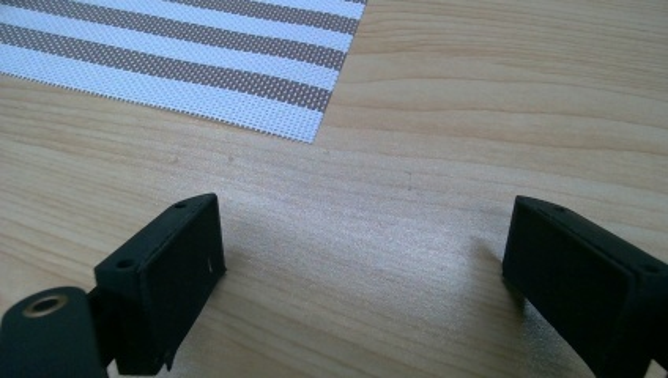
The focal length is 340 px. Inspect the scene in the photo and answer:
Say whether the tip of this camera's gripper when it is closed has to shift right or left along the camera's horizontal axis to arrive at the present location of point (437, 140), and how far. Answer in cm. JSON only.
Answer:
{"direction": "right", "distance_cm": 2.9}

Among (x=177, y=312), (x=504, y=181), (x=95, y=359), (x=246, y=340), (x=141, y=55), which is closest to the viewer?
(x=95, y=359)

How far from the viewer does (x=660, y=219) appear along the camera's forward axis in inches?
4.36

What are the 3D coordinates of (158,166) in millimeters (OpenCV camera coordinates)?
(-60, -8, 118)

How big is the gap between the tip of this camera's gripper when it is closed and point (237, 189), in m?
0.04

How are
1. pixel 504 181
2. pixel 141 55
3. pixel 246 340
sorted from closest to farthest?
pixel 246 340, pixel 504 181, pixel 141 55

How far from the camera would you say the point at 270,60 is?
141 mm

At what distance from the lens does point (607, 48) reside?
5.87 inches

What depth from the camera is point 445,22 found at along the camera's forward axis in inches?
6.12

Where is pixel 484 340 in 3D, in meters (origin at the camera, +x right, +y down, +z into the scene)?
(0.041, 0.041, 0.092)

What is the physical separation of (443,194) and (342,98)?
5.3 cm

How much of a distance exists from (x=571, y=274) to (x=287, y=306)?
6.9cm

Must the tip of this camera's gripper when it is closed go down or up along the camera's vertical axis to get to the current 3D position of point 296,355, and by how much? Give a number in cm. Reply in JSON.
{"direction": "down", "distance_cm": 3.5}

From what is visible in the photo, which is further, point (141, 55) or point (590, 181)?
point (141, 55)

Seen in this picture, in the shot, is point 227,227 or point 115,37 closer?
point 227,227

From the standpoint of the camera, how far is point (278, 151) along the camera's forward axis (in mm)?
120

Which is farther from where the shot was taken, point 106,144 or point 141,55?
point 141,55

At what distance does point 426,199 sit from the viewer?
0.11 m

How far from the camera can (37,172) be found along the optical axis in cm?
11.6

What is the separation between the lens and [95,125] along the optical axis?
126 millimetres

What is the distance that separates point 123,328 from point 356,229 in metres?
0.07

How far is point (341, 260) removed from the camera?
0.336 ft

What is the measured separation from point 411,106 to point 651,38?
119 millimetres

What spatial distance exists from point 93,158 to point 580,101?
184 millimetres

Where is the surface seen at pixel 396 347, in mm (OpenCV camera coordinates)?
(17, 42, 91)

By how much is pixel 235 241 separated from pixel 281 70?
0.241 feet

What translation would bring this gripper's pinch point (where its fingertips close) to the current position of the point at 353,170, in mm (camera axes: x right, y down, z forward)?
(-2, -15, 5)
